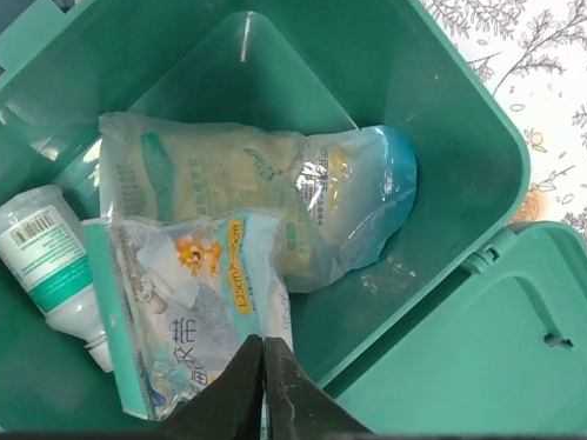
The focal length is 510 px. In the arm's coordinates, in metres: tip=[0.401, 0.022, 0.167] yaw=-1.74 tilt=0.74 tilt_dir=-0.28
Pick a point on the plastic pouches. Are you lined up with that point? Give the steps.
Plastic pouches: at (234, 170)
Spot straight below the gripper: (240, 276)
Gap right in the image ≈ -0.005 m
Gap up in the image ≈ 0.059 m
Image right, in the arm's axes = (cos(yaw), sin(yaw)) = (cos(-1.74), sin(-1.74)) = (-0.168, -0.986)
Image up, in the arm's axes = (-sin(yaw), cos(yaw)) = (0.986, -0.168)
Move = gap right · image right + gap up · image up = -0.005 · (-0.168, -0.986) + 0.059 · (0.986, -0.168) = (0.059, -0.005) m
Target = tip + move = (0.401, 0.022) + (0.059, -0.005) = (0.460, 0.017) m
Length of the move = √(0.059² + (-0.005)²) = 0.059 m
Lined up (within 0.02 m)? 0.059 ≥ 0.02, so no
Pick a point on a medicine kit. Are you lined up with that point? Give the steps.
Medicine kit: at (482, 141)
Spot straight below the gripper: (240, 276)
Gap right in the image ≈ 0.092 m
Gap up in the image ≈ 0.066 m
Image right, in the arm's axes = (cos(yaw), sin(yaw)) = (cos(-1.74), sin(-1.74)) = (-0.168, -0.986)
Image up, in the arm's axes = (-sin(yaw), cos(yaw)) = (0.986, -0.168)
Move = gap right · image right + gap up · image up = 0.092 · (-0.168, -0.986) + 0.066 · (0.986, -0.168) = (0.050, -0.102) m
Target = tip + move = (0.401, 0.022) + (0.050, -0.102) = (0.451, -0.080) m
Length of the move = √(0.050² + (-0.102)²) = 0.114 m
Lined up (within 0.02 m)? 0.114 ≥ 0.02, so no
